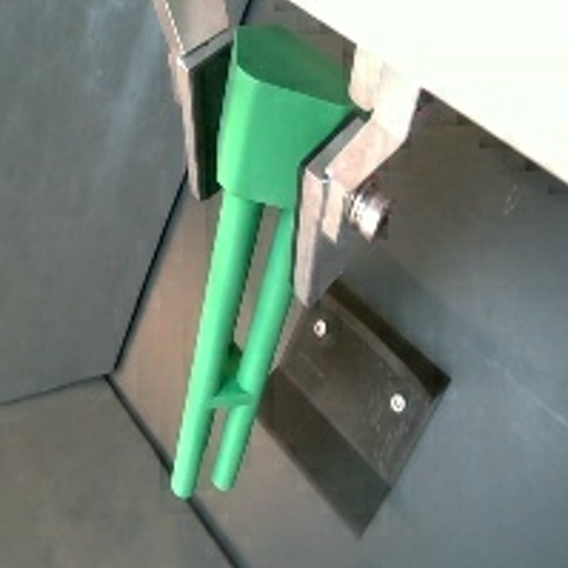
Can you estimate how far the surface at 15,429 is from the surface at 229,312? (in inches)
=> Estimated: 17.5 inches.
Please compute the straight-line distance between the surface at 346,383 and the surface at 166,335. (in inches)
=> About 8.0 inches, straight-line.
Checking: how far is the surface at 229,312 from my camera right now? (in inches)
=> It's roughly 6.0 inches from the lens.
Work out whether the surface at 346,383 or the surface at 15,429 is the more distant one.
=> The surface at 15,429 is deeper.
Could you estimate how much farther the surface at 289,520 is from the camera than the surface at 532,523? (in inches)
=> Something like 3.3 inches.
